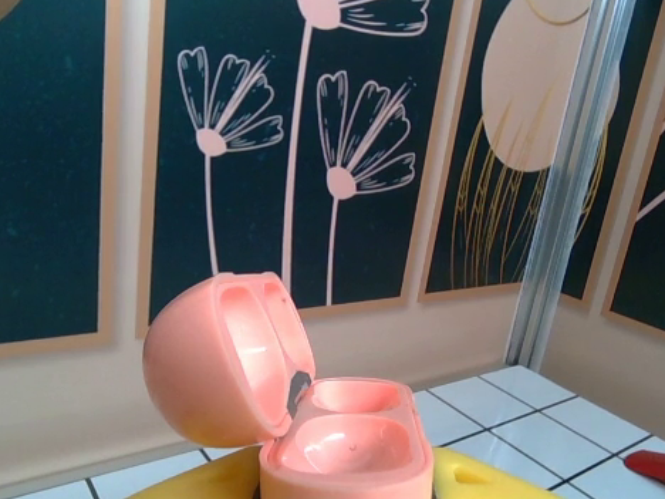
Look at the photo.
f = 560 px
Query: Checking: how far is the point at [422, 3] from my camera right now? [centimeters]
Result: 57.9 centimeters
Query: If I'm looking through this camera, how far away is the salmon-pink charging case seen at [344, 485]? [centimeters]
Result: 6.0 centimeters
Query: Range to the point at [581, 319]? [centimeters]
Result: 79.9 centimeters
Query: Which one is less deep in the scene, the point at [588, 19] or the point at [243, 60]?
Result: The point at [243, 60]
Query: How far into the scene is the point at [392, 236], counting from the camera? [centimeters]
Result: 64.7 centimeters
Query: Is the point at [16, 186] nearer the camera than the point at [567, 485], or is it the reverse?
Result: The point at [16, 186]
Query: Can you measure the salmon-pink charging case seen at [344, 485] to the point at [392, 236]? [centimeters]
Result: 59.3 centimeters
